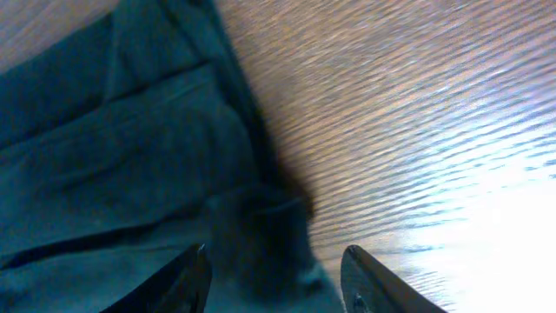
> Required end-effector translation to the garment seen at <135, 151>?
2.5 inches to the left, 0.8 inches up and 1.7 inches forward from the fingertips.
